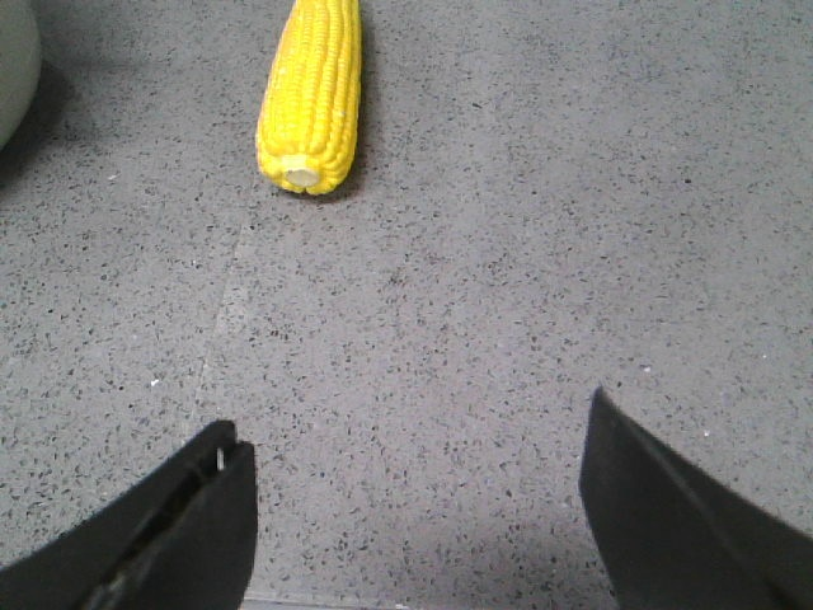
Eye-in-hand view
- how should the end effector move to reach the corn at (309, 115), relative to itself
(Unit: inches)
- 2.0 inches left, 1.7 inches up and 8.8 inches forward, gripper frame.
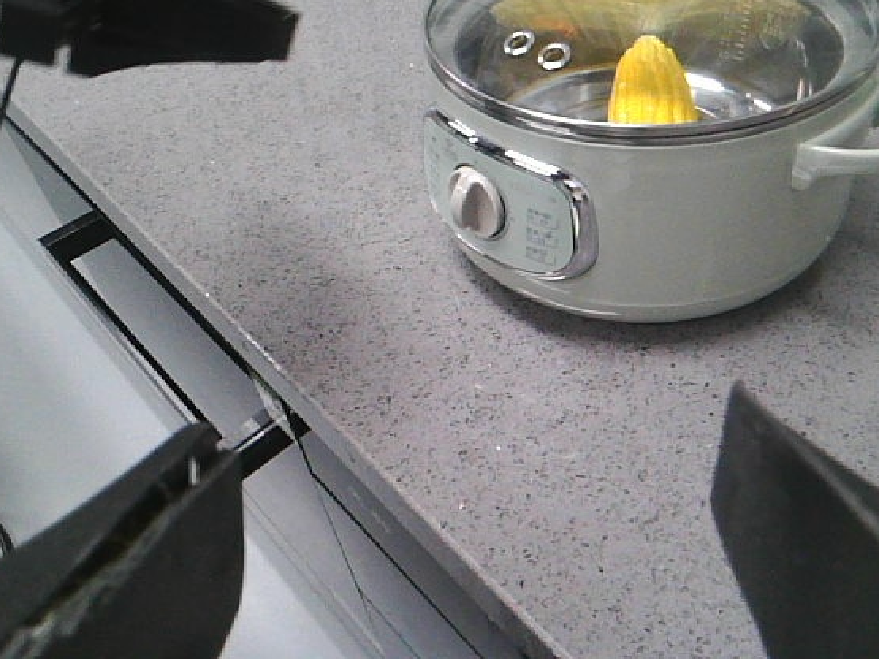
- how should the end effector move to reach the corn at (650, 92), relative to itself
(Unit: inches)
- 4.1 inches right, 0.2 inches up and 13.7 inches forward, gripper frame.
